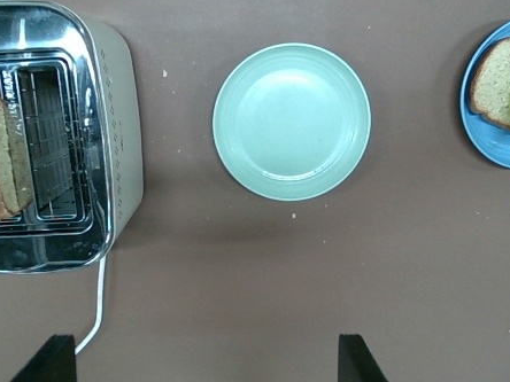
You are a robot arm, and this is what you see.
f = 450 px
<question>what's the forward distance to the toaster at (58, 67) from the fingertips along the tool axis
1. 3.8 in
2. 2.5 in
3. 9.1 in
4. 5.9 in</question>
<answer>3.</answer>
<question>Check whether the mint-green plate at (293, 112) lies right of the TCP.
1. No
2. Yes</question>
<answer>2.</answer>
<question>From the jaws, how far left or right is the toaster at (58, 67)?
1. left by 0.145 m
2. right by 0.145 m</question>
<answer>1.</answer>
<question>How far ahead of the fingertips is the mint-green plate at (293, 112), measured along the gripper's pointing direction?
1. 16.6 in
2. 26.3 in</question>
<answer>1.</answer>
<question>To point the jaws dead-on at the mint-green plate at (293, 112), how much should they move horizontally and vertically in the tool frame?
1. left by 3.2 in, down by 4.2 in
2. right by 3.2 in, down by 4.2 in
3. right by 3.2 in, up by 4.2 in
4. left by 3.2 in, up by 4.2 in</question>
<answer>3.</answer>
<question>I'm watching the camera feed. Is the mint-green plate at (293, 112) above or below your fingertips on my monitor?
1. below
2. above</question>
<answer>2.</answer>
